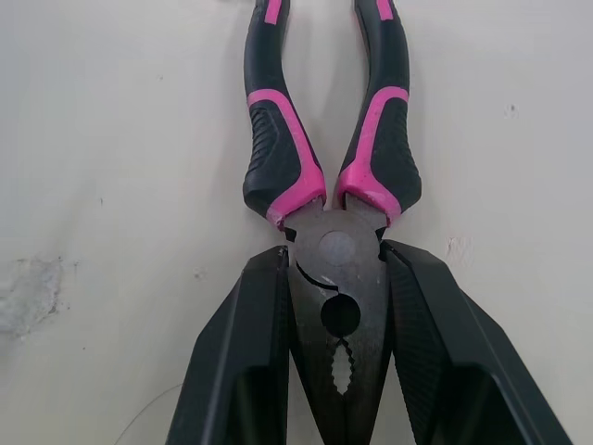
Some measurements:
Q1. Work out how far point 380,265 is from the camera's viewpoint. In inches, please.
A1. 3.4

Q2. Camera-to-point 344,303 range? In inches, please.
A2. 3.2

Q3. Quick one: depth of point 356,99? In inches, please.
A3. 5.1

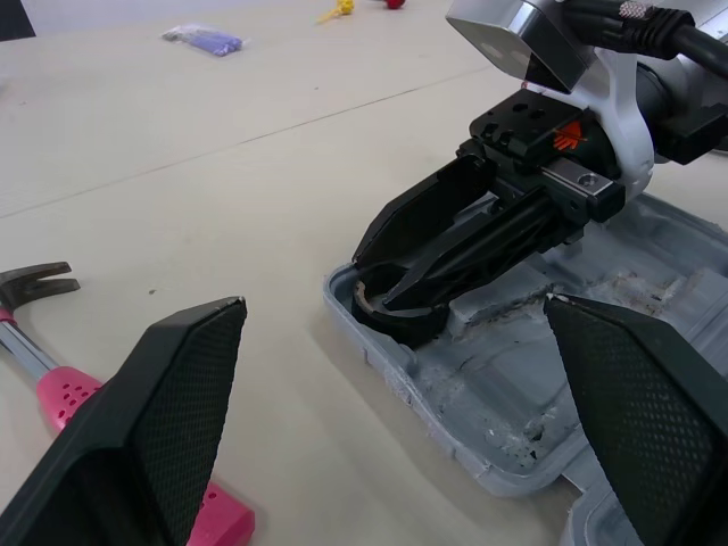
Q4. Work out how far point 534,361 is from the camera's viewpoint. In inches, please.
A4. 7.1

Q5. Camera-to-point 521,491 range? In inches, please.
A5. 5.5

Q6. Quick one: depth of point 388,275? In inches, please.
A6. 8.0

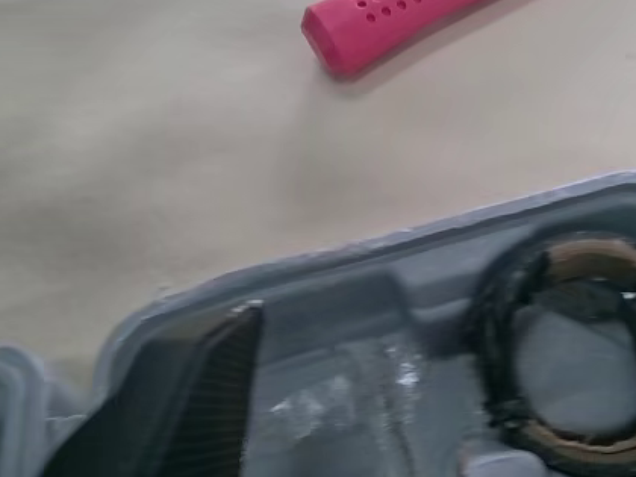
Q7. Work out how far point 571,377 is from the camera's viewpoint. In inches, please.
A7. 4.2

Q8. Camera-to-point 14,268 range? In inches, please.
A8. 6.8

Q9. Quick one: depth of point 61,385? In inches, please.
A9. 5.1

